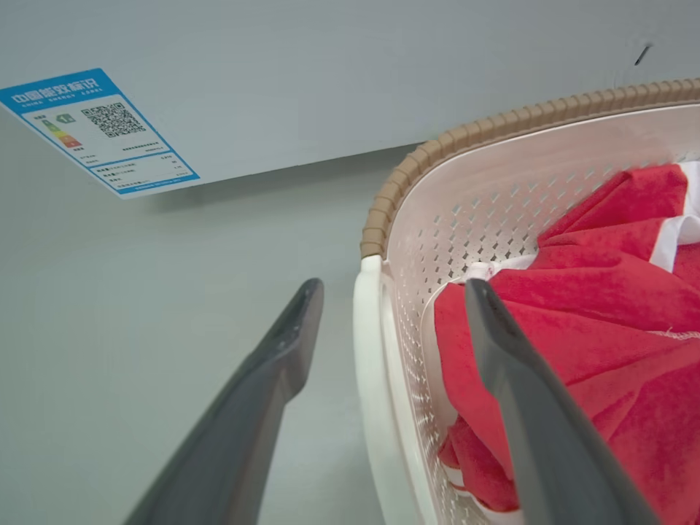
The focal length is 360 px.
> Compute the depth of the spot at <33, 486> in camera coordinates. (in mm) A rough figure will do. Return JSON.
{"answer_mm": 273}
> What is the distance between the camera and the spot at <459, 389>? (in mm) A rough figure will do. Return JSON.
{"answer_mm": 162}
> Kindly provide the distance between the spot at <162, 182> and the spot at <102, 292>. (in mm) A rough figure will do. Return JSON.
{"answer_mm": 135}
